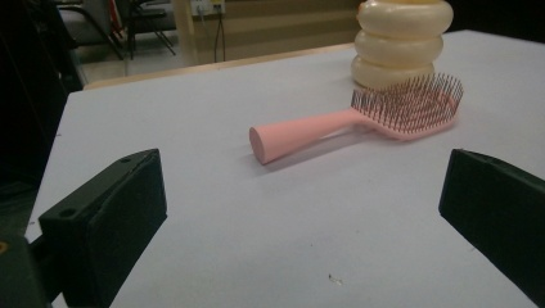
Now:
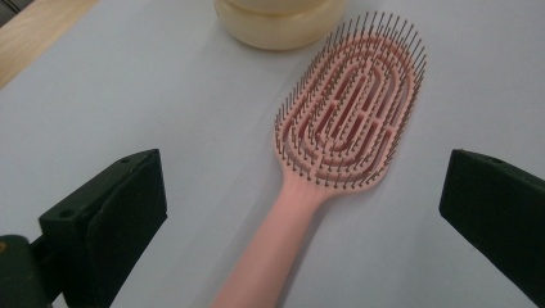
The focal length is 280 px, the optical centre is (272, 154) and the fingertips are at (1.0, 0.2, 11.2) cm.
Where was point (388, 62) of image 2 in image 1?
[436, 97]
